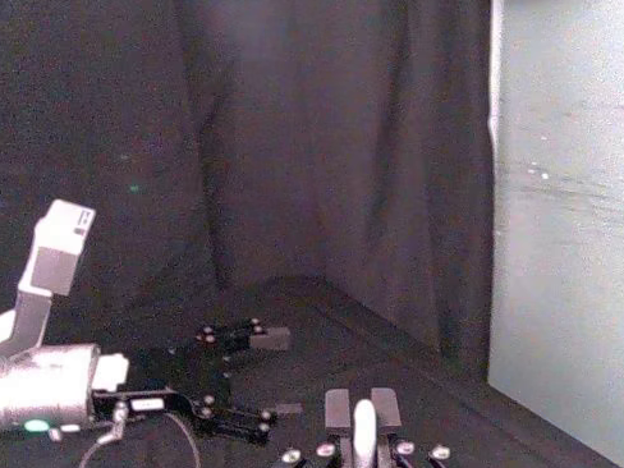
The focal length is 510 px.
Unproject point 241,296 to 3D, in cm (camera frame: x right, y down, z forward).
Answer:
(-11.8, 10.3, 85.0)

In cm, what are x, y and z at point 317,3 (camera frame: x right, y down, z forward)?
(0.9, -36.1, 77.1)

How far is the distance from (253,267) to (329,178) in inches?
8.12

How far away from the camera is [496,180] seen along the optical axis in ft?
2.868

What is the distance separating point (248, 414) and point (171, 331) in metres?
0.413

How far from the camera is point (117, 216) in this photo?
2.561ft

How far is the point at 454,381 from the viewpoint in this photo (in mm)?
574

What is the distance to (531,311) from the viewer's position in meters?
0.858

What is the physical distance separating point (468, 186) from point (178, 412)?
63.4cm

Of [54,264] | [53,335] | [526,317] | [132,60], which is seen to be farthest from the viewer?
[526,317]

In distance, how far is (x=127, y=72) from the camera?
721 millimetres

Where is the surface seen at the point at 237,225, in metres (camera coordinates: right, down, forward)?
(-0.127, -0.015, 0.862)

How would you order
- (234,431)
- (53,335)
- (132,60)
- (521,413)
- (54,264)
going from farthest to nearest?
(53,335), (132,60), (521,413), (234,431), (54,264)

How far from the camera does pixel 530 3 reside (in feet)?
2.457

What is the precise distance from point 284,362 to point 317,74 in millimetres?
454

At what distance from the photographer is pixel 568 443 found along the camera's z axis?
462 millimetres

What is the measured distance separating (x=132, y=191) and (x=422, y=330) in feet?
1.875

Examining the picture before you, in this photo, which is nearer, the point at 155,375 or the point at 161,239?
the point at 155,375

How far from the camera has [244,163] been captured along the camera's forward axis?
32.67 inches

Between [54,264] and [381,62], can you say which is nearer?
[54,264]

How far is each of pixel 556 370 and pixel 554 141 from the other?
38.0cm

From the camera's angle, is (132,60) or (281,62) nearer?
(132,60)

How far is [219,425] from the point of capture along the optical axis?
36.8cm
